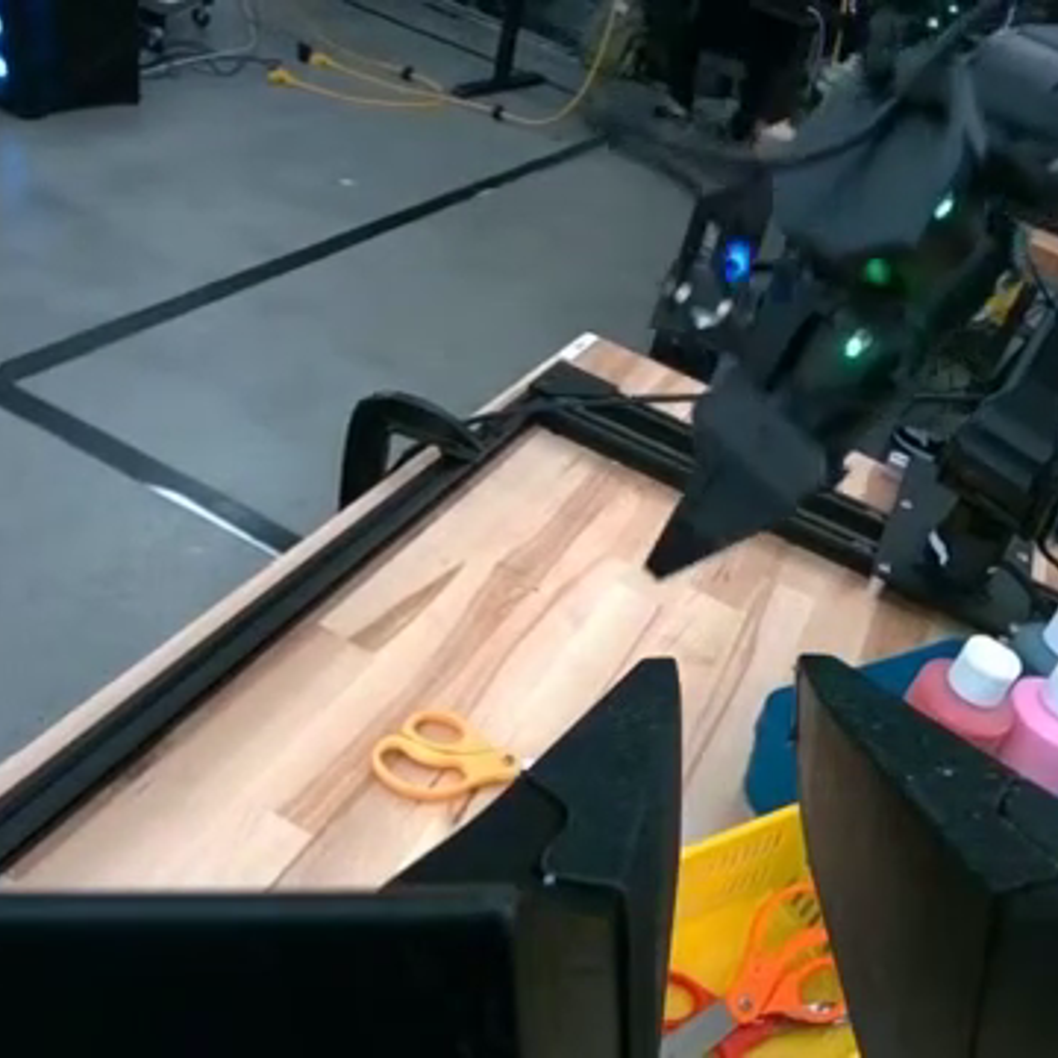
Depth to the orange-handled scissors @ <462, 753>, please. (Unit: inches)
20.3 inches or so.
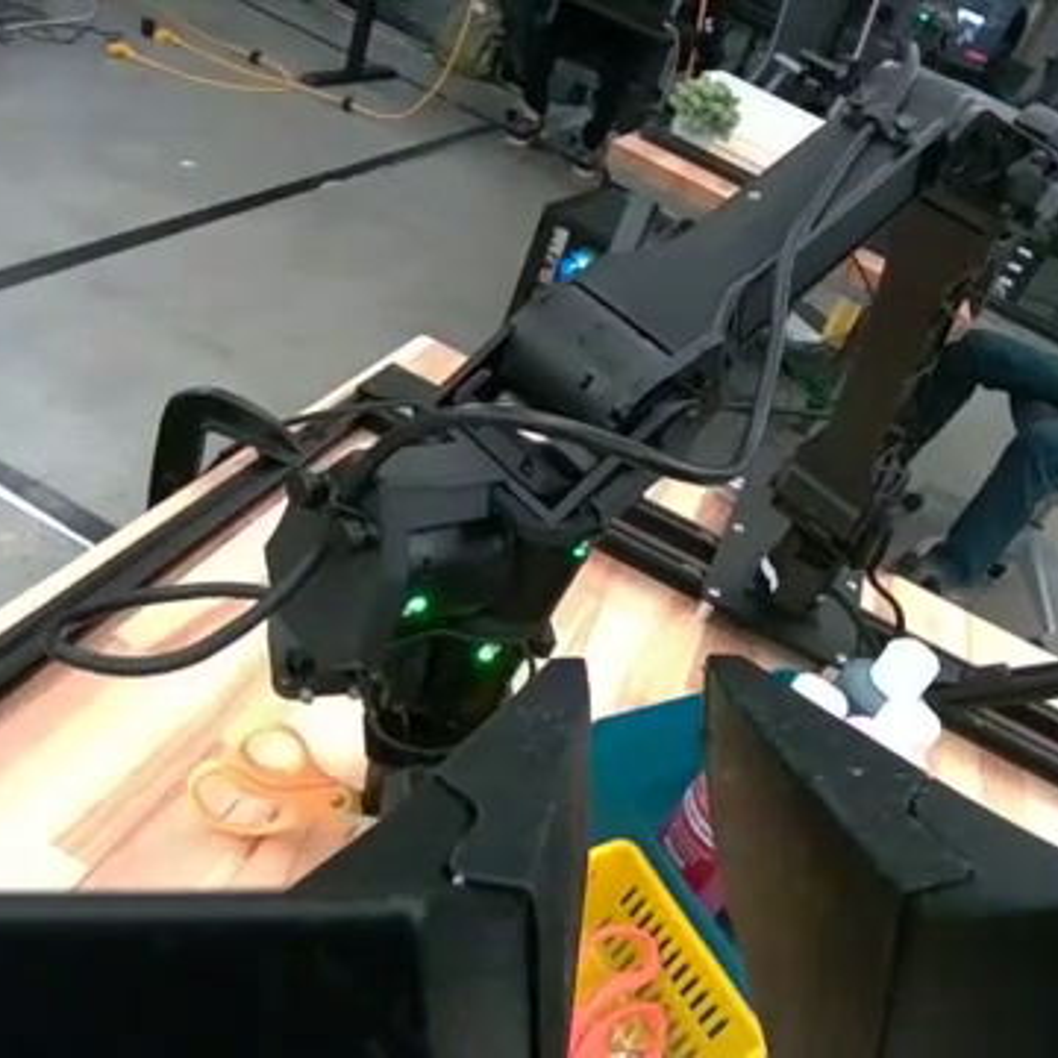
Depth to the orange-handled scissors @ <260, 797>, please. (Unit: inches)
18.8 inches or so.
